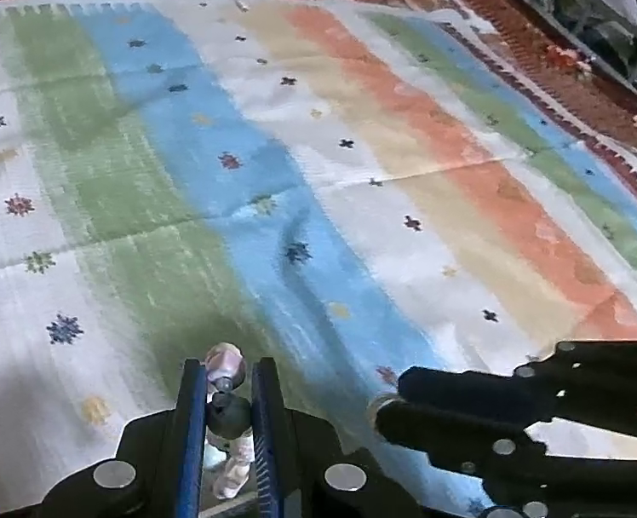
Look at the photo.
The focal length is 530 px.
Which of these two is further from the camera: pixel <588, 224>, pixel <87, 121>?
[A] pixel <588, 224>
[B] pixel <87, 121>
A
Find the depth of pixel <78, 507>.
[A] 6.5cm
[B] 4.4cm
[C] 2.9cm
A
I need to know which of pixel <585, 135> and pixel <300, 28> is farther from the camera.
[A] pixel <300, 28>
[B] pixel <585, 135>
B
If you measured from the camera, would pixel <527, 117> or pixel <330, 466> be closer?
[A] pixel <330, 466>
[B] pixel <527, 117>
A
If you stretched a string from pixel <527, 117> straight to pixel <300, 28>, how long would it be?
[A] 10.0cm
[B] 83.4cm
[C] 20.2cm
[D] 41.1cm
D
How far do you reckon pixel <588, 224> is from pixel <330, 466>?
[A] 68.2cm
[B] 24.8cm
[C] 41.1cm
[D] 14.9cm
A
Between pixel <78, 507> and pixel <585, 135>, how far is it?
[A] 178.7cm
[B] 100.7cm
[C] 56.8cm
B
